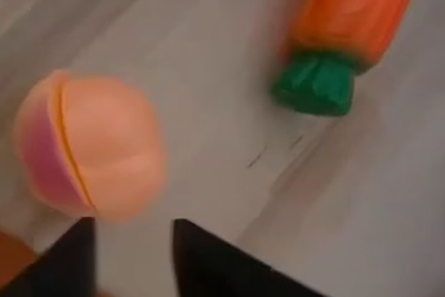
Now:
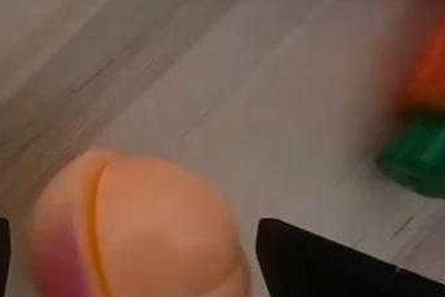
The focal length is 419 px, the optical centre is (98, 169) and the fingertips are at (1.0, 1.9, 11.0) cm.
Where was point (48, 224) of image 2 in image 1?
[29, 110]
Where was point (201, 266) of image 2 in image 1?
[130, 141]
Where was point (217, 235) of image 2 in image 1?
[143, 123]
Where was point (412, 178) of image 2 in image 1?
[292, 101]
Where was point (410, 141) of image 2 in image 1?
[287, 72]
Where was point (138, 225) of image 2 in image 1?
[89, 113]
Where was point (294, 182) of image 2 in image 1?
[209, 106]
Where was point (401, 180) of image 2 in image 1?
[286, 104]
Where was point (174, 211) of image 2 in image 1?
[112, 105]
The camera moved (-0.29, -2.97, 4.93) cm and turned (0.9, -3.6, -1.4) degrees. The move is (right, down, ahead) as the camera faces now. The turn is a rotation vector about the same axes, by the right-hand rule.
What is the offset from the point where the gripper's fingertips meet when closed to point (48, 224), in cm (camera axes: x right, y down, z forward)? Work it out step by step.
Same point in image 1: (29, 110)
Lens distortion: small
Corrected for the turn = (29, 110) rotated by (-0.9, 3.6, 1.4) degrees = (57, 116)
Shift in y = 116 − 224 = -108 px
Pixels from centre = 116 − 169 = -53 px
Depth = (focal length × move down − pixels from centre × move ahead) / shift = (419 × (-2.97) − (-53) × 4.93) / (-108) = (-1244.43 − (-261.29)) / (-108) = -983.14 / (-108) = 9.1 cm
Right of the camera = (x − centre x) × depth / focal length = (48 − 98) × 9.1 / 419 = -1.1 cm
Down from the camera = (y − centre y) × depth / focal length = (224 − 169) × 9.1 / 419 = 1.2 cm
From the fingertips = (right, down, depth) − fingertips = (-1.1, 1.2, 9.1) − (1.0, 1.9, 11.0) = (-2.1, -0.7, -1.9) cm
Between the fingers? maybe
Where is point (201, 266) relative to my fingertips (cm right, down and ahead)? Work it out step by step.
Same point in image 1: (130, 141)
Lens distortion: small
Corrected for the turn = (130, 141) rotated by (-0.9, 3.6, 1.4) degrees = (157, 149)
Shift in y = 149 − 266 = -117 px
Pixels from centre = 149 − 169 = -20 px
Depth = (focal length × move down − pixels from centre × move ahead) / shift = (419 × (-2.97) − (-20) × 4.93) / (-117) = (-1244.43 − (-98.6)) / (-117) = -1145.83 / (-117) = 9.8 cm
Right of the camera = (x − centre x) × depth / focal length = (201 − 98) × 9.8 / 419 = 2.4 cm
Down from the camera = (y − centre y) × depth / focal length = (266 − 169) × 9.8 / 419 = 2.3 cm
From the fingertips = (right, down, depth) − fingertips = (2.4, 2.3, 9.8) − (1.0, 1.9, 11.0) = (1.4, 0.4, -1.2) cm
Between the fingers? yes
